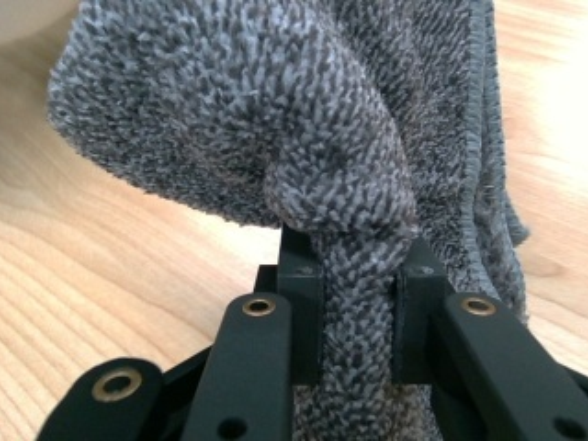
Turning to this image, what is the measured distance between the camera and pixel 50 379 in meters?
0.16

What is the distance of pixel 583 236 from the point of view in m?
0.16

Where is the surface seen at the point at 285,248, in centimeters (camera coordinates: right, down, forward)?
(-0.2, 0.6, 8.4)

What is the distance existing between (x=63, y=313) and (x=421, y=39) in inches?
6.96

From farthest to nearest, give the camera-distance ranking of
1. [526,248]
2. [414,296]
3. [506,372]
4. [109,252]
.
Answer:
[109,252] → [526,248] → [414,296] → [506,372]

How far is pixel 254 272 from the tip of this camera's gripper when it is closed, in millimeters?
69

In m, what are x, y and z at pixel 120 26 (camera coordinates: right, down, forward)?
(-0.028, -0.031, 0.066)

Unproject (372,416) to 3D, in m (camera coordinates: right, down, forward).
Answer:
(0.016, 0.040, 0.080)

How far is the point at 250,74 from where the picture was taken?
6.5cm

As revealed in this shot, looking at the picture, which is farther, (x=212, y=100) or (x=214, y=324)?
(x=214, y=324)

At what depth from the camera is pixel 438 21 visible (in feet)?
0.32

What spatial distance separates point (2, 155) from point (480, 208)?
253mm

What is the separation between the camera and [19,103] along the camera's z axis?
25.4 centimetres

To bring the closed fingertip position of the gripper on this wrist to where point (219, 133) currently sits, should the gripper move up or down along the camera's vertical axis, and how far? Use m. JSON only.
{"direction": "up", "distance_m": 0.022}

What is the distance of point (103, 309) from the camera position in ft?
0.58

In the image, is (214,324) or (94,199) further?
(94,199)

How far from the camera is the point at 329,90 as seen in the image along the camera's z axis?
0.220 ft

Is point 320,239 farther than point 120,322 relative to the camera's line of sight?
No

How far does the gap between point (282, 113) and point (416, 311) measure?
4.4cm

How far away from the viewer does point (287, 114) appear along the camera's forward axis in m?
0.07

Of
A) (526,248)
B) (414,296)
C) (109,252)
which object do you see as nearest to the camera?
(414,296)

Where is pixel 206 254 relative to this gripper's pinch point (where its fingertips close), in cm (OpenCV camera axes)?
(-5.3, 0.9, 6.8)

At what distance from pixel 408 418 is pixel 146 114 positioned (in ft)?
0.27

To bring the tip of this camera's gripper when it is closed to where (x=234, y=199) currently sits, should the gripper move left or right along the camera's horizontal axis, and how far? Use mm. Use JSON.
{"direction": "left", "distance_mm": 27}

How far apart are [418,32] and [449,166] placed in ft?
0.12

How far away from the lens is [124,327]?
17.0 cm
